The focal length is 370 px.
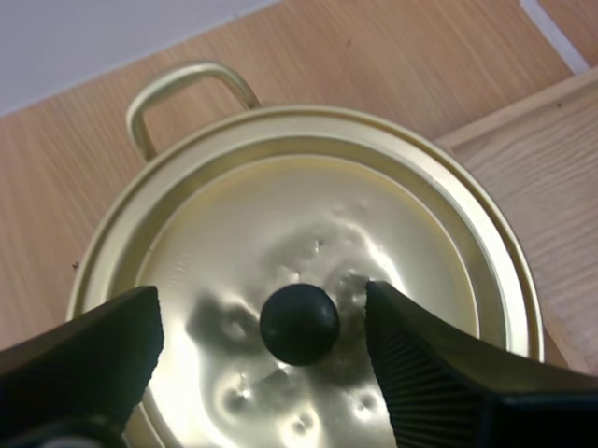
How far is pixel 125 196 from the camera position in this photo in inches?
5.62

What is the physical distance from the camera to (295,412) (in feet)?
0.412

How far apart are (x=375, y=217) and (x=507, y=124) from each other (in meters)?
0.133

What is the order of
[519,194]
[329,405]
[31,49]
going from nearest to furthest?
[329,405]
[519,194]
[31,49]

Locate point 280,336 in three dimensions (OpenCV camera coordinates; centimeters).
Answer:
(-0.7, 3.3, 10.6)

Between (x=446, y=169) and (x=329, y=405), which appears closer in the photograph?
(x=329, y=405)

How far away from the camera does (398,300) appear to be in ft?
0.329

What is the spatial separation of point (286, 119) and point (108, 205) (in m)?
0.139

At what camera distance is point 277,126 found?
15.1cm

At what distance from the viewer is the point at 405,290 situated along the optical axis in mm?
136

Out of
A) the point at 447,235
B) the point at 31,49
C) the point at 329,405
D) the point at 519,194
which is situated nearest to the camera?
the point at 329,405

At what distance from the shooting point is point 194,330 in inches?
5.34

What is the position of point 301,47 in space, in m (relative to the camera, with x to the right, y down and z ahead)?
(-0.003, -0.122, 0.250)

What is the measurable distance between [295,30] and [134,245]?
7.57 inches

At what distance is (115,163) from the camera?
23.1cm

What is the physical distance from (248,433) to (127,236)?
0.283 ft

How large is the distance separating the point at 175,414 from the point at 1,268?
0.534 feet

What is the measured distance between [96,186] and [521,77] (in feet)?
0.942

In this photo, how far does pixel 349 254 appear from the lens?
13.8 cm

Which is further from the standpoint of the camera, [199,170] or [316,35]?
[316,35]

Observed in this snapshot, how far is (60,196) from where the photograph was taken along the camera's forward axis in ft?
0.739

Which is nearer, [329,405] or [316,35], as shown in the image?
[329,405]

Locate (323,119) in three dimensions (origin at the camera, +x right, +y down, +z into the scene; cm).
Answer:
(0.8, -4.3, 15.1)
